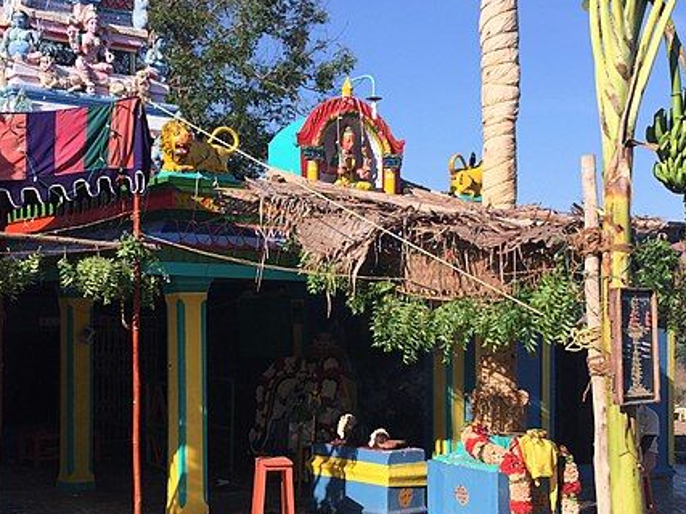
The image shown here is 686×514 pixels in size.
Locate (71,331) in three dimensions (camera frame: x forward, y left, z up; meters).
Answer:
(12.64, 3.50, -0.96)

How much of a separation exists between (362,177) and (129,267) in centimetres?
497

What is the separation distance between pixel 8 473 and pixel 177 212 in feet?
20.6

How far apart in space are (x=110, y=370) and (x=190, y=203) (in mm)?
6102

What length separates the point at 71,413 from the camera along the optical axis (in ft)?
41.1

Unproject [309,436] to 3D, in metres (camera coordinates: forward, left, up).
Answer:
(12.09, 0.42, -2.21)

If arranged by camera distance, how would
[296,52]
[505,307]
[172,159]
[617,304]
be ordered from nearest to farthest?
1. [617,304]
2. [505,307]
3. [172,159]
4. [296,52]

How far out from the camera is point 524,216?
26.5 feet

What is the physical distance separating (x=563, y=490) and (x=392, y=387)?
3.83 meters

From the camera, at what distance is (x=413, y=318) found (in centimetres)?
842

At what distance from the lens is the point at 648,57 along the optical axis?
6443 mm

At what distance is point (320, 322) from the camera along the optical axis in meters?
13.9

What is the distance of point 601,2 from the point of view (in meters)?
6.44

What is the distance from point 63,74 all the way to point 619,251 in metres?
9.86

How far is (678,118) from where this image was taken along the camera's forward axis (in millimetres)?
6480

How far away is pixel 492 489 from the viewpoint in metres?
9.30

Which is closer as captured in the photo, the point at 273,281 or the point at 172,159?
the point at 172,159

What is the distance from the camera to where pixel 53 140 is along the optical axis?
9.19 meters

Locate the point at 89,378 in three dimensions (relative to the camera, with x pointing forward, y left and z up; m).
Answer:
(12.63, 3.28, -1.57)

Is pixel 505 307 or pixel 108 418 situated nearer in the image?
pixel 505 307

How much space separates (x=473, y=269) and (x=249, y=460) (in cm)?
705

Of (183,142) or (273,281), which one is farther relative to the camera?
(273,281)

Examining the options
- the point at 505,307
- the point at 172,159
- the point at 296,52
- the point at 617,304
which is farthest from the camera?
the point at 296,52
